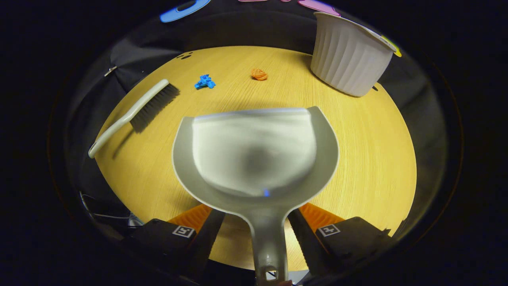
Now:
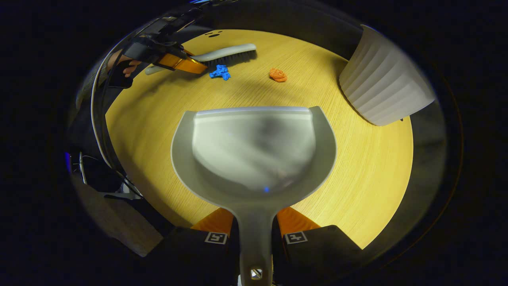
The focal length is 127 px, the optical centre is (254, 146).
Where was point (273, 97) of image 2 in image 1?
[260, 93]
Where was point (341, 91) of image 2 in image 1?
[317, 78]
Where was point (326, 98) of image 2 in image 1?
[307, 85]
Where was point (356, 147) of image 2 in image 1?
[351, 117]
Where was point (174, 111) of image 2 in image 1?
[165, 124]
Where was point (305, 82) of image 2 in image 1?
[284, 77]
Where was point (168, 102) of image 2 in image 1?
[156, 118]
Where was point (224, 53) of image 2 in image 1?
moved
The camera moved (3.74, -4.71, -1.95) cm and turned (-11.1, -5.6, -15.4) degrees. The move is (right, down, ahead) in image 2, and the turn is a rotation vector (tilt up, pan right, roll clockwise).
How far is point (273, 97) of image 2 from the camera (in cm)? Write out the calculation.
Same point in image 1: (260, 93)
Lens distortion: too large to triangulate
Estimated depth ≈ 21.8 cm
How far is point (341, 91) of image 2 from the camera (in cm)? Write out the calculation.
Same point in image 1: (317, 78)
Lens distortion: too large to triangulate
Estimated depth ≈ 22.0 cm
